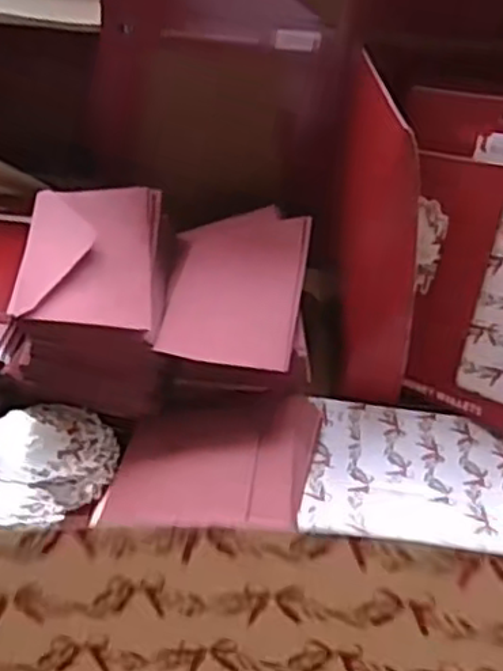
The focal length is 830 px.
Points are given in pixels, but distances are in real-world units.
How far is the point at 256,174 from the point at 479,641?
2.130ft

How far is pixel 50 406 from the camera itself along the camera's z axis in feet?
1.954

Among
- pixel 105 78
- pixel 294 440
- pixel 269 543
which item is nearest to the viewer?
pixel 269 543

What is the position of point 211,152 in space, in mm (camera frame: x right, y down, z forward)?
(-40, -182, 825)

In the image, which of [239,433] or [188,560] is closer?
[188,560]

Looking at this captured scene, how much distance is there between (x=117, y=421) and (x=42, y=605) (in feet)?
1.101

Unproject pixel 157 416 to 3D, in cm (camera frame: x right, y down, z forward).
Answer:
(-7.0, 5.9, 61.3)

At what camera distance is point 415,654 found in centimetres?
27.9

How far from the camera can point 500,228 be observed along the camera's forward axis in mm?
606

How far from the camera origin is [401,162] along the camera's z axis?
54.6 cm

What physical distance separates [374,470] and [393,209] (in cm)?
17.8

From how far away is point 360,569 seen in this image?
26.4cm

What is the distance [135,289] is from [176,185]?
26.1cm

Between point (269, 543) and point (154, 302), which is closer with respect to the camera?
point (269, 543)

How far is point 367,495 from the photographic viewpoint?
0.551 metres

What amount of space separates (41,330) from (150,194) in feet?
0.575

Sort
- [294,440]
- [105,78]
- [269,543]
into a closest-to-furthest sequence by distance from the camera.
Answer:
[269,543], [294,440], [105,78]

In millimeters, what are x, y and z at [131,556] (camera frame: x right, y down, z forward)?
(-39, 71, 270)

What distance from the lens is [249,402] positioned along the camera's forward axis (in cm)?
61.0

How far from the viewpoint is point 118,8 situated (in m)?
0.717

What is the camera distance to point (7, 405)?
0.595 m

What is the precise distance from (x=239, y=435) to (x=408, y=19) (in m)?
0.387
